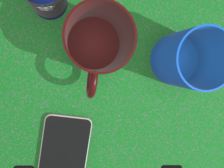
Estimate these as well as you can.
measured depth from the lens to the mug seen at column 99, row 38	33.5 cm
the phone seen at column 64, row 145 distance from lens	33.8 cm
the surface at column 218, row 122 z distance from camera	39.4 cm
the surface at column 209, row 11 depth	36.8 cm
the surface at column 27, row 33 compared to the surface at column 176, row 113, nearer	the surface at column 27, row 33
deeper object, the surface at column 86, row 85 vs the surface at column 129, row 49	the surface at column 86, row 85
